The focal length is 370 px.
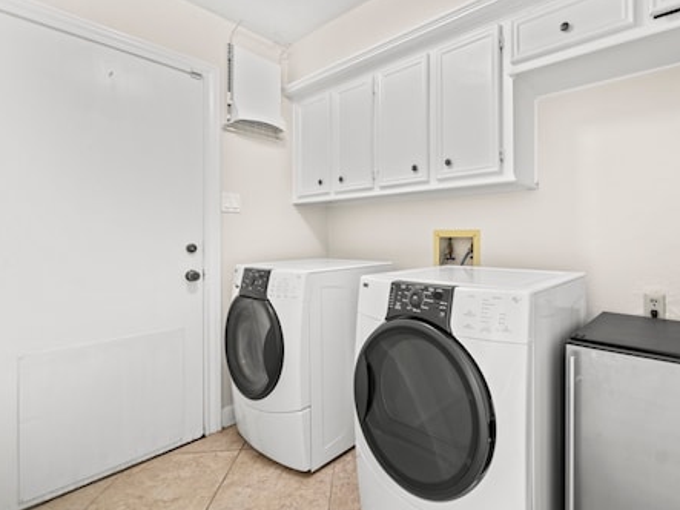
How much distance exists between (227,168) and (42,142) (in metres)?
0.84

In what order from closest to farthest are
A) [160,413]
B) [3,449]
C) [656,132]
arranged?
[656,132] < [3,449] < [160,413]

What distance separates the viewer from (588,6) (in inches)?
47.1

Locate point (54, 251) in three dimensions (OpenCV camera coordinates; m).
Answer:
(-1.26, -0.02, 1.91)

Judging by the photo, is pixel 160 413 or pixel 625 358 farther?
pixel 160 413

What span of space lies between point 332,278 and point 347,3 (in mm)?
1751

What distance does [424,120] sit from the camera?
180cm

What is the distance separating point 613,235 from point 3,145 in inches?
103

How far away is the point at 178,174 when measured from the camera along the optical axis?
87.9 inches

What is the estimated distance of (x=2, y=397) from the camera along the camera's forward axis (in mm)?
1811

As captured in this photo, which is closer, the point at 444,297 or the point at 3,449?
the point at 444,297

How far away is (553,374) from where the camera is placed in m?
1.09

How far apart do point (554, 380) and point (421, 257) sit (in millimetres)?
1194

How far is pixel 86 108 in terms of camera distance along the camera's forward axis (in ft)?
6.43

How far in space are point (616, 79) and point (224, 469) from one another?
2607 mm

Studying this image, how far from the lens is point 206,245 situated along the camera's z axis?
234cm

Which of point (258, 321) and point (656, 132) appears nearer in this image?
point (656, 132)

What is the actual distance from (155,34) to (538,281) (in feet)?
7.73

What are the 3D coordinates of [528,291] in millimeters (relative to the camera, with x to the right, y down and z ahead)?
(545, 103, 971)

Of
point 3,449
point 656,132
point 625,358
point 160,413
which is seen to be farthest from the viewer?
point 160,413

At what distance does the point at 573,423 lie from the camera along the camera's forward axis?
0.99 meters

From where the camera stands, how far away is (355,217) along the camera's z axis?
268 centimetres

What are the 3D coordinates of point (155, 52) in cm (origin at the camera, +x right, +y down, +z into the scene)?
(-96, -110, 216)
